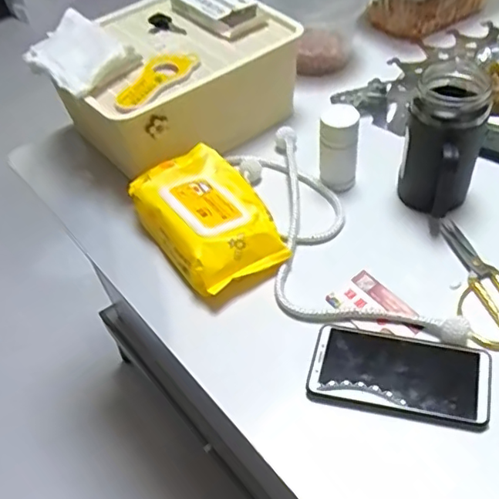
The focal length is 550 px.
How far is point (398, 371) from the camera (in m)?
0.487
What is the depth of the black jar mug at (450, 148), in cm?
56.4
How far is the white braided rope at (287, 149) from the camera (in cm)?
57.8
